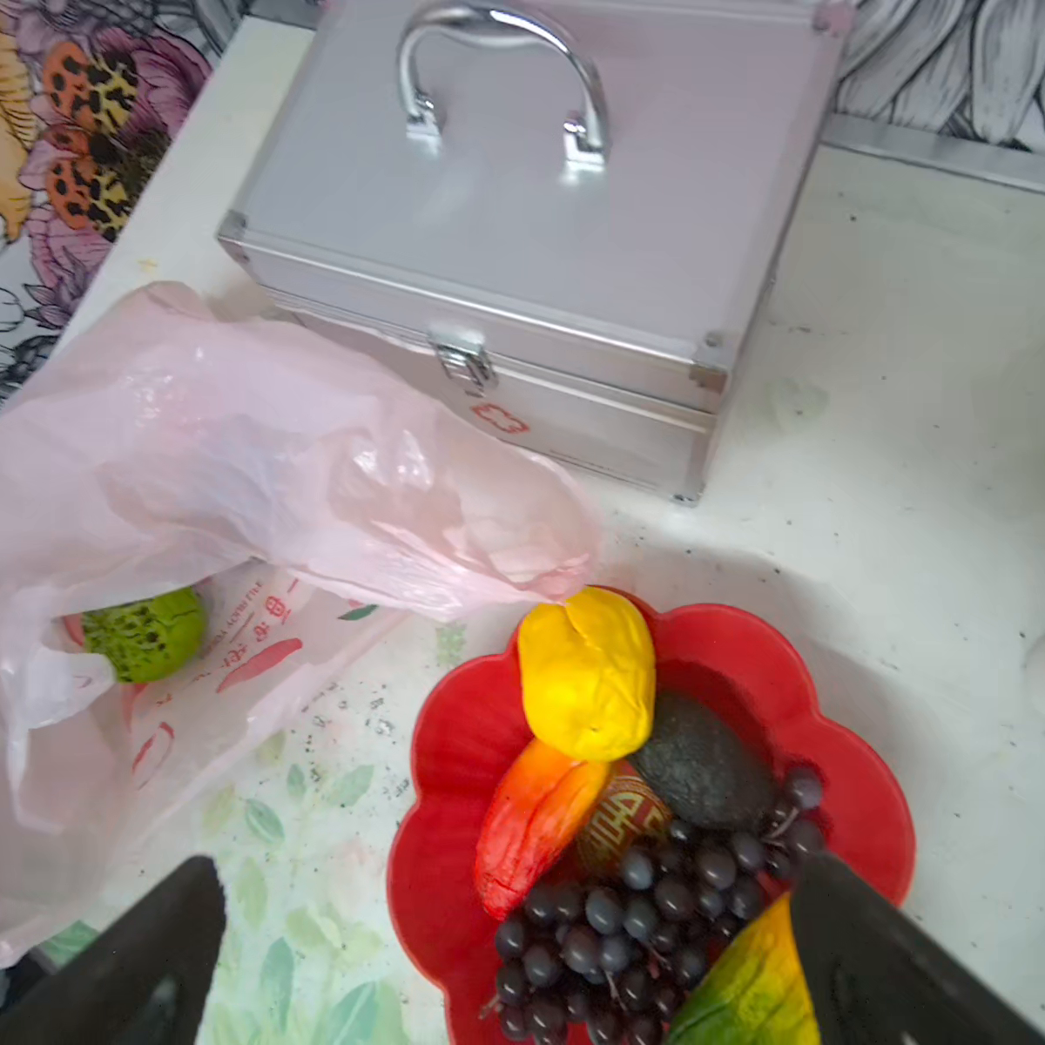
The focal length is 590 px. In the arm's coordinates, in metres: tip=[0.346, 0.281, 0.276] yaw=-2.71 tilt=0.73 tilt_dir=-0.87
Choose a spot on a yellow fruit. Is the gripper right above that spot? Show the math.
Yellow fruit: at (585, 643)
Where the gripper would land: (605, 759)
Gap right in the image ~ -0.006 m
Gap up in the image ~ 0.049 m
Image right, in the arm's axes = (cos(yaw), sin(yaw)) = (cos(-2.71), sin(-2.71)) = (-0.908, -0.418)
Image up, in the arm's axes = (-sin(yaw), cos(yaw)) = (0.418, -0.908)
Move = gap right * image right + gap up * image up = -0.006 * (-0.908, -0.418) + 0.049 * (0.418, -0.908) = (0.026, -0.042) m
New position = tip + move = (0.346, 0.281) + (0.026, -0.042) = (0.372, 0.239) m
Distance to move = sqrt(0.026**2 + (-0.042)**2) = 0.049 m
Lined up (within 0.02 m)? 0.049 >= 0.02, so no
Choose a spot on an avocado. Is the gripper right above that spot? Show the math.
Avocado: at (695, 764)
Where the gripper would land: (605, 759)
Gap right in the image ~ 0.042 m
Gap up in the image ~ -0.002 m
Image right, in the arm's axes = (cos(yaw), sin(yaw)) = (cos(-2.71), sin(-2.71)) = (-0.908, -0.418)
Image up, in the arm's axes = (-sin(yaw), cos(yaw)) = (0.418, -0.908)
Move = gap right * image right + gap up * image up = 0.042 * (-0.908, -0.418) + (-0.002) * (0.418, -0.908) = (-0.039, -0.016) m
New position = tip + move = (0.346, 0.281) + (-0.039, -0.016) = (0.307, 0.265) m
Distance to move = sqrt((-0.039)**2 + (-0.016)**2) = 0.042 m
Lined up (within 0.02 m)? 0.042 >= 0.02, so no
